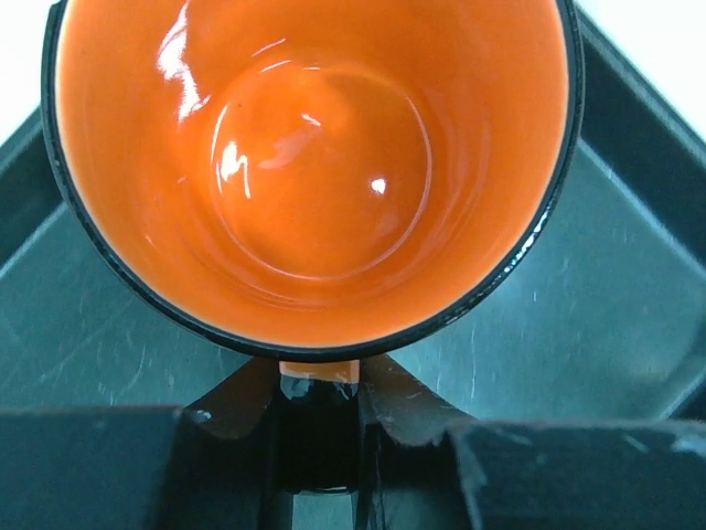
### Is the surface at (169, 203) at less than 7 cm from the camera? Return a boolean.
False

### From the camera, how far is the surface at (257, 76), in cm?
From where the picture was taken, the surface at (257, 76) is about 13.5 cm away.

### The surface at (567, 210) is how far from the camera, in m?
The depth of the surface at (567, 210) is 0.173 m.

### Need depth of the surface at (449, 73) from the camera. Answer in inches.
From the lens, the surface at (449, 73) is about 4.7 in away.

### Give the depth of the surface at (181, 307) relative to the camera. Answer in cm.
Along the camera's viewing axis, the surface at (181, 307) is 8.1 cm out.

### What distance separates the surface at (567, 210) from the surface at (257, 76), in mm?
Straight-line distance, the surface at (567, 210) to the surface at (257, 76): 115 mm.

